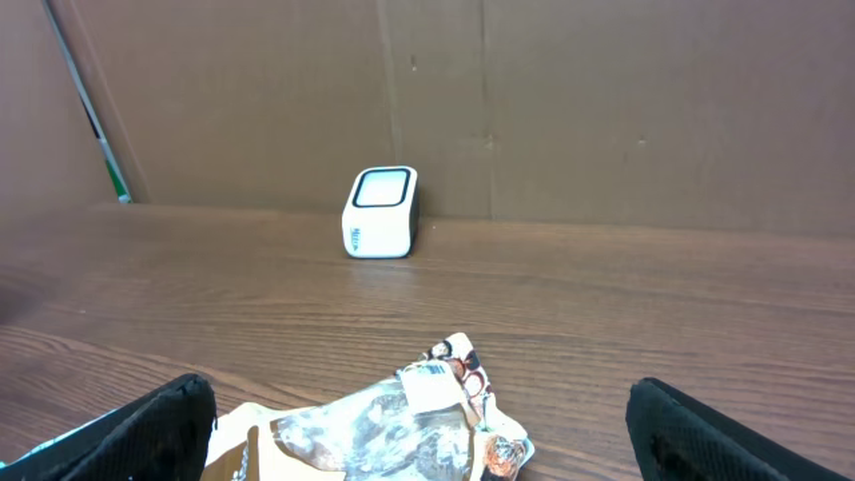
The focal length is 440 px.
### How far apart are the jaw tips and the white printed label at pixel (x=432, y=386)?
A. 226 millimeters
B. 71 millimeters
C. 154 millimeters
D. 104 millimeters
A. 226 millimeters

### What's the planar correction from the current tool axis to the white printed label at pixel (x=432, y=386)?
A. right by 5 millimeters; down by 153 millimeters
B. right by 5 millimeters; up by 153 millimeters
A. right by 5 millimeters; down by 153 millimeters

